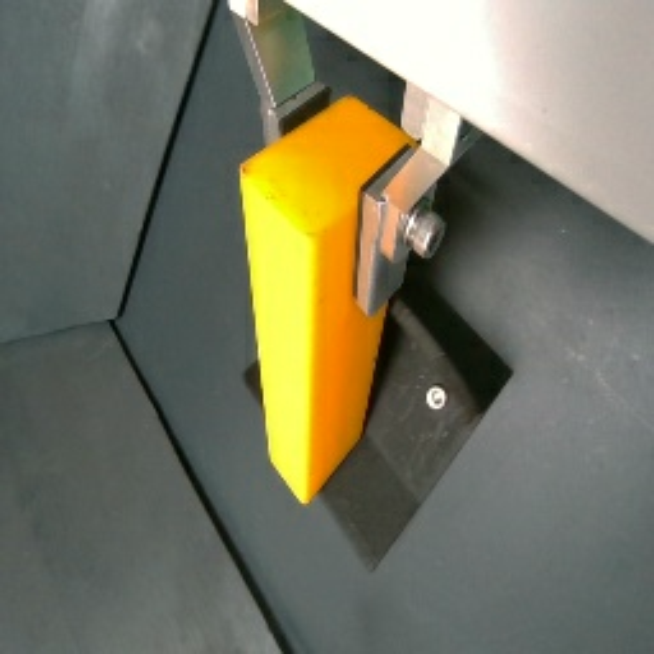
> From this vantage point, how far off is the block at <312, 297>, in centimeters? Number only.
12.2
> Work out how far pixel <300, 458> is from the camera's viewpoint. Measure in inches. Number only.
7.7
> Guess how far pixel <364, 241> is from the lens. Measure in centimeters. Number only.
12.1
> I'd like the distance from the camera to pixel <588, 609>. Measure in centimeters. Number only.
19.3
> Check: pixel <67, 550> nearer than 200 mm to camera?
No
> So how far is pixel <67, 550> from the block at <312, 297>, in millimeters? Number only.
327
